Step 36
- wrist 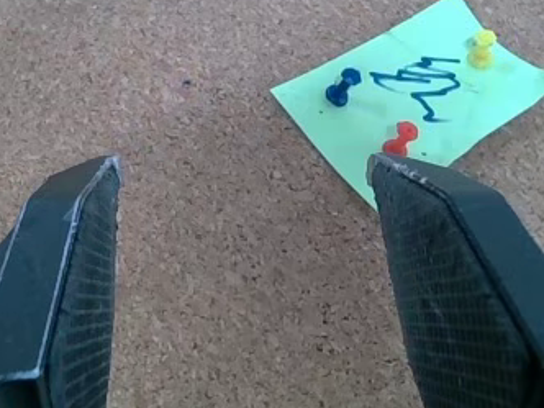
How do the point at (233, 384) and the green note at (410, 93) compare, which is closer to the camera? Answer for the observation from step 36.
Pretty sure it's the point at (233, 384).
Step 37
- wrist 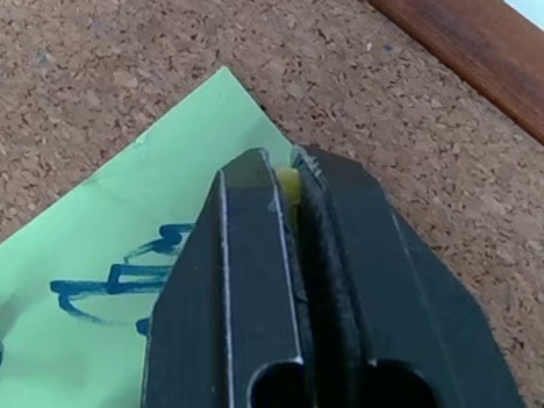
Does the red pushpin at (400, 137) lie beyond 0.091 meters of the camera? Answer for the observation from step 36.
yes
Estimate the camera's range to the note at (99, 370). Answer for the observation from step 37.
Around 0.094 meters.
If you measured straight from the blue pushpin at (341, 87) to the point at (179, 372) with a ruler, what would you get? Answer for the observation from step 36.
About 0.099 meters, straight-line.
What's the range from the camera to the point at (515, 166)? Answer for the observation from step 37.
Its depth is about 0.114 meters.
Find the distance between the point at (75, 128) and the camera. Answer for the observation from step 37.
Roughly 0.108 meters.
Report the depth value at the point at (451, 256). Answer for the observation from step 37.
It's roughly 0.107 meters from the lens.
